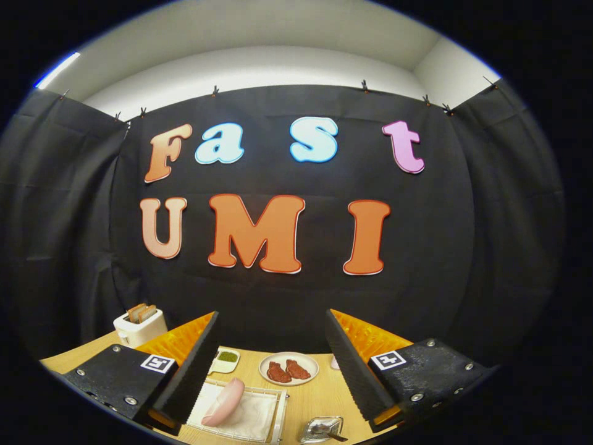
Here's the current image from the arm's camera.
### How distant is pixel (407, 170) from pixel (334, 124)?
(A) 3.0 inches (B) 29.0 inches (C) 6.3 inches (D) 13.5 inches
(D)

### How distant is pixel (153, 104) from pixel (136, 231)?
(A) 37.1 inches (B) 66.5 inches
(A)

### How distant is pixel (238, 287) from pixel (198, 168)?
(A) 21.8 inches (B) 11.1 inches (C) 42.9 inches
(A)

